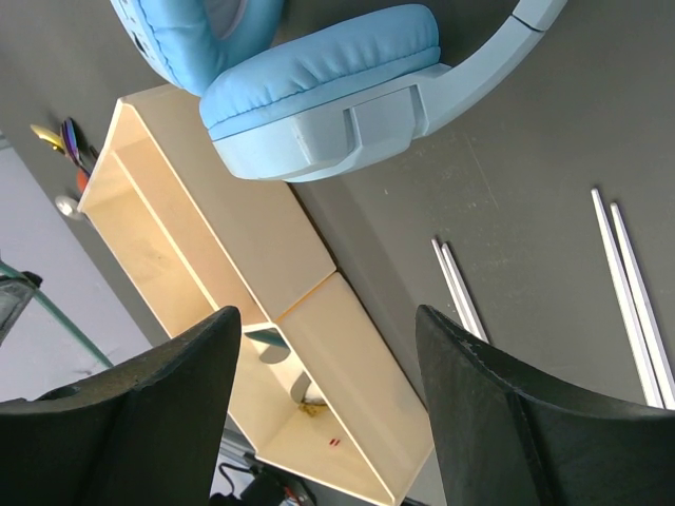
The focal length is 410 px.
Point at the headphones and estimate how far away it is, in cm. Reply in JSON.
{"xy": [324, 104], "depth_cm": 14.0}
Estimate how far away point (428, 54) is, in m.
0.146
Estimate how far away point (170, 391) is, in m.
0.085
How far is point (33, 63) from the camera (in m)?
0.498
